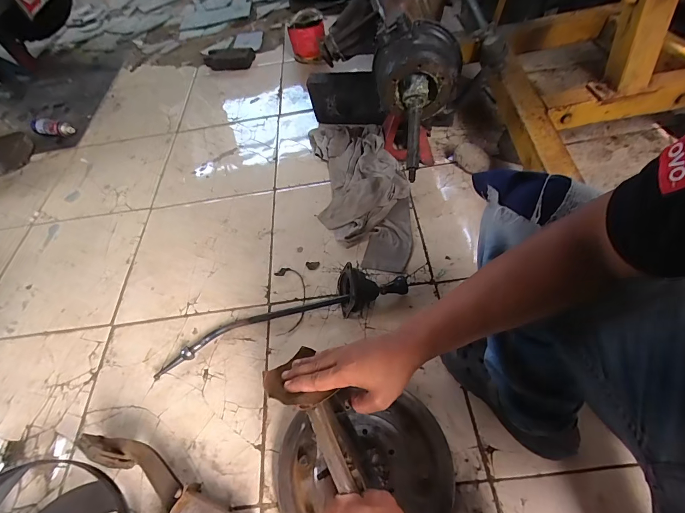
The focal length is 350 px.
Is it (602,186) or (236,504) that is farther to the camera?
(602,186)

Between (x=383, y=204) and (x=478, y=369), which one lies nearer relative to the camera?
(x=478, y=369)

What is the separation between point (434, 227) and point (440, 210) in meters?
0.054

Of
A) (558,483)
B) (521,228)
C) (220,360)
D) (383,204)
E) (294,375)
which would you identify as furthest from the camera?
(383,204)

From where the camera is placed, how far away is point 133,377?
76.5 centimetres

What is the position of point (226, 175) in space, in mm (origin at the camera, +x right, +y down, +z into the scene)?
(-366, -256, 1101)

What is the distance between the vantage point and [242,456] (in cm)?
66.2

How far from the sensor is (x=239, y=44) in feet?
5.058

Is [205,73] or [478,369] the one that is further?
[205,73]

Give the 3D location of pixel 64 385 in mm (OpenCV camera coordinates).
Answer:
(-624, 289, 780)

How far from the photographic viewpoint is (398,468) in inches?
22.86

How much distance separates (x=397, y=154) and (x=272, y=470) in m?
0.843

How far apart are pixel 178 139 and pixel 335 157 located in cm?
61.3

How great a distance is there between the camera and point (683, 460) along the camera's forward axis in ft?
1.011

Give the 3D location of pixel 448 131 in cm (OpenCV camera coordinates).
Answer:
(32.0, -37.8, 104.2)

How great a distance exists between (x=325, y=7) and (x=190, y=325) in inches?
54.64

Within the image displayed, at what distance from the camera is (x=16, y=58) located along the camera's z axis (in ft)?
4.904

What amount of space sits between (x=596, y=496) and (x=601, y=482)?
0.078 feet

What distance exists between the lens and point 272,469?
646 millimetres

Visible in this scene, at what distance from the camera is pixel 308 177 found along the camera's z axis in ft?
3.533

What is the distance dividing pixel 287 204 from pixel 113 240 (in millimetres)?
504

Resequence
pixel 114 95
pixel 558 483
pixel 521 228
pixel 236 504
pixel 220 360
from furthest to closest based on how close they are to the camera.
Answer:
pixel 114 95 > pixel 220 360 > pixel 236 504 > pixel 558 483 > pixel 521 228

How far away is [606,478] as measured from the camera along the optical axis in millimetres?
548
